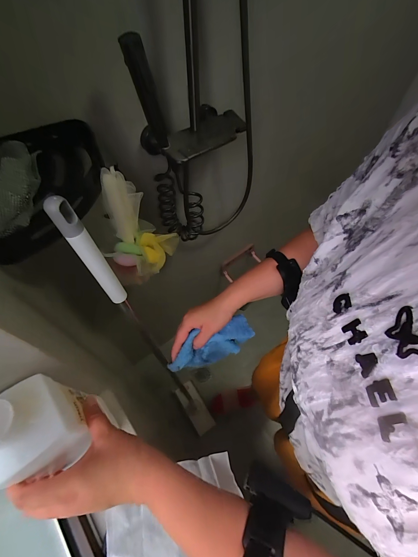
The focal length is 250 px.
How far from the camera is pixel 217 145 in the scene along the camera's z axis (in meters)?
0.547

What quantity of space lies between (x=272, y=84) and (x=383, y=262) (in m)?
0.635

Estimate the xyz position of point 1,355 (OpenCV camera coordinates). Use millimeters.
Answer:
(-195, 72, 232)

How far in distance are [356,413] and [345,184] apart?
28.9 cm

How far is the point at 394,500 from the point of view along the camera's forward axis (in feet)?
0.536

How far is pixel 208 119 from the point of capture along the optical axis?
1.937ft

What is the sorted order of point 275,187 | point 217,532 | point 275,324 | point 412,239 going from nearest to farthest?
point 412,239 < point 217,532 < point 275,187 < point 275,324

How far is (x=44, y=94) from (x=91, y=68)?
0.104 m

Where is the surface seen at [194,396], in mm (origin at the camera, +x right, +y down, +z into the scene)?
(-74, 600, 1259)

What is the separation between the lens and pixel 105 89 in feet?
1.772

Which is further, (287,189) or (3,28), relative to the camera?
(287,189)

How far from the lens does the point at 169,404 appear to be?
1.209 m

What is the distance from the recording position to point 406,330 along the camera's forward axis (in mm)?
181

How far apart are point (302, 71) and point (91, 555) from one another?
109.1 centimetres

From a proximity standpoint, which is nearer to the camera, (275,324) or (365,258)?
(365,258)

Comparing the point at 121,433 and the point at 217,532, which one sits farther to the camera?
the point at 121,433

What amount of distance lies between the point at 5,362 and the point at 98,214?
0.277 metres

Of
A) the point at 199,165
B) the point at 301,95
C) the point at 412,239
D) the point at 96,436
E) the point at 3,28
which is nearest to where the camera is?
the point at 412,239

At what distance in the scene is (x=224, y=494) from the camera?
263mm

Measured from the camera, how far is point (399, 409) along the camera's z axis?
0.173 m

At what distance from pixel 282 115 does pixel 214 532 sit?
91.6 cm

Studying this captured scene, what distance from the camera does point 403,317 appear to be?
185 mm

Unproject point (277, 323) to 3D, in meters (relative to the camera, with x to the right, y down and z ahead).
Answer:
(0.410, 0.270, 1.483)
